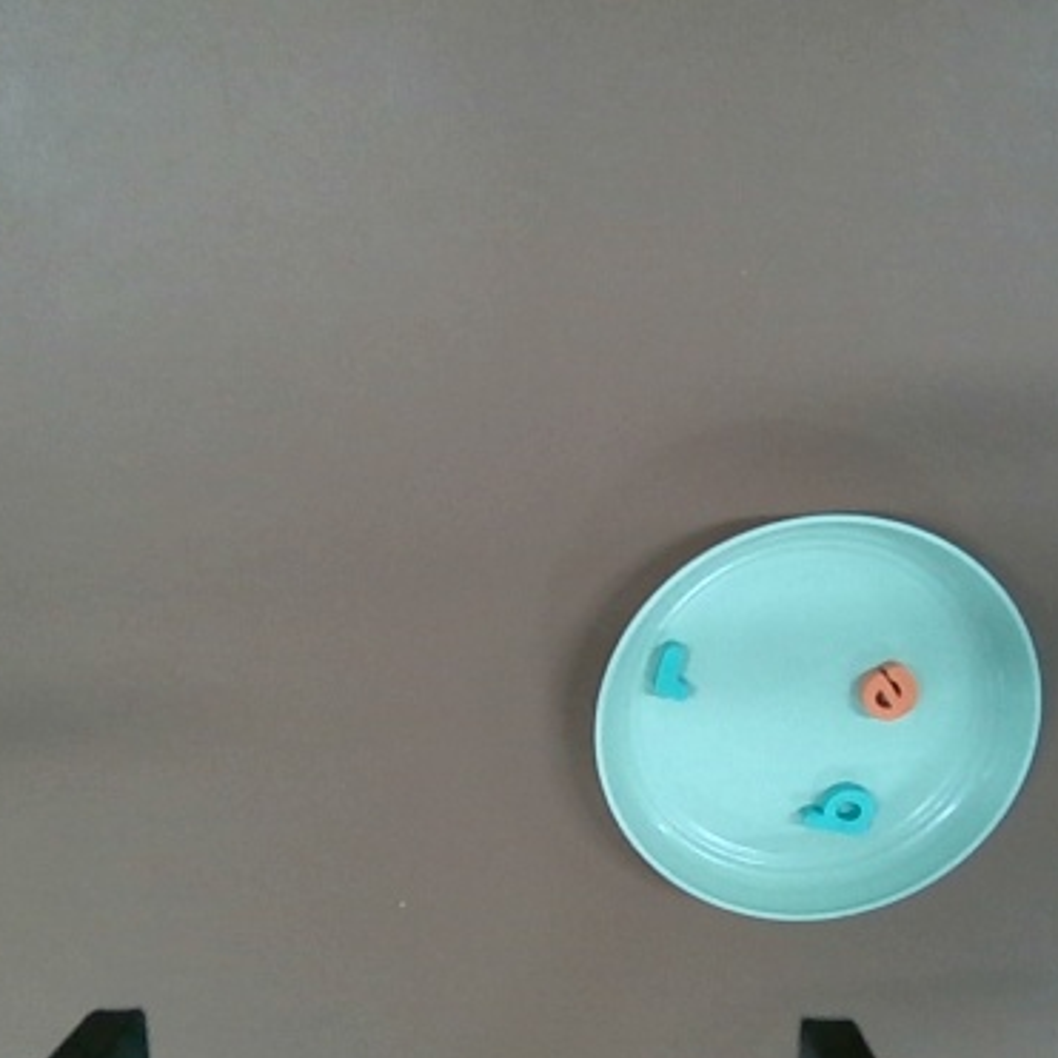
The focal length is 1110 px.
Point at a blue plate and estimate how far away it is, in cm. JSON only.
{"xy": [788, 805], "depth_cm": 52.5}
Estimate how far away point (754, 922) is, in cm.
55.4
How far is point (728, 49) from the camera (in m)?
0.416
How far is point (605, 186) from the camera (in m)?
0.433
